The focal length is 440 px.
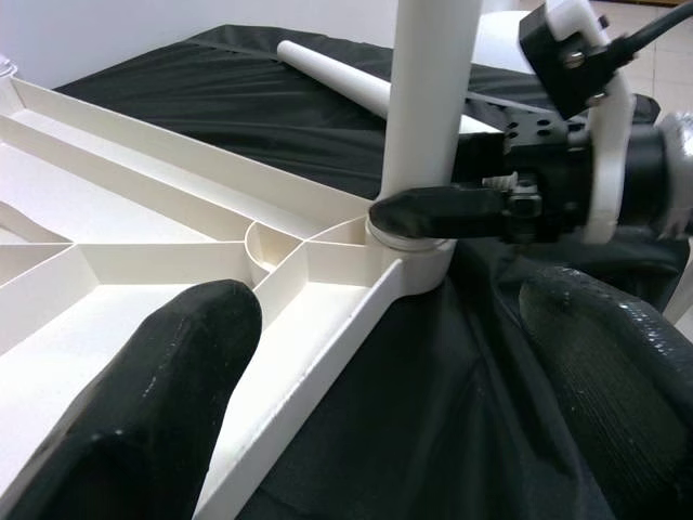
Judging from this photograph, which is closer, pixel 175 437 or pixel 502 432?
pixel 175 437

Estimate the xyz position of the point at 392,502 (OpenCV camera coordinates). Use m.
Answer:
(0.014, 0.092, 0.164)

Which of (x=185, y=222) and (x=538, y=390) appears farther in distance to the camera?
(x=185, y=222)

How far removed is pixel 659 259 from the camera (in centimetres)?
25.5

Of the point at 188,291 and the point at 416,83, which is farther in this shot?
the point at 416,83

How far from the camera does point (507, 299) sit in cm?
23.0

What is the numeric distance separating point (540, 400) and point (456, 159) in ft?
0.402

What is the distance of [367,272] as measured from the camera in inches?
9.51

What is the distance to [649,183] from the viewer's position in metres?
0.189

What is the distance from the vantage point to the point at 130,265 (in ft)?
0.784

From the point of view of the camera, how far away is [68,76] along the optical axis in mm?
469

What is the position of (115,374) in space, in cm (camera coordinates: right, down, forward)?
(-3.4, 1.6, 6.1)

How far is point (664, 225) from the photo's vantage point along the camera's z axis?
196 mm

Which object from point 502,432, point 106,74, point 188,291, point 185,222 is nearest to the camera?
point 188,291

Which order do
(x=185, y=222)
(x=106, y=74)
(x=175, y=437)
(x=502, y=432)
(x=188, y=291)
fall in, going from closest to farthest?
(x=175, y=437)
(x=188, y=291)
(x=502, y=432)
(x=185, y=222)
(x=106, y=74)

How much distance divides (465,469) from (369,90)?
0.351 metres

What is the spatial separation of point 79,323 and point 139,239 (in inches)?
2.45

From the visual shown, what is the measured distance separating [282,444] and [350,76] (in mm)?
376

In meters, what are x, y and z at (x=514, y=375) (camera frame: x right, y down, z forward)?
(0.071, 0.052, 0.196)

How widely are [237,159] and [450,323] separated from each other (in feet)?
0.591

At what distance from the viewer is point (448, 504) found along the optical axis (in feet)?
0.530

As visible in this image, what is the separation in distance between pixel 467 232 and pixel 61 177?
30.3 cm

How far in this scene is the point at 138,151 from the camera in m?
0.356
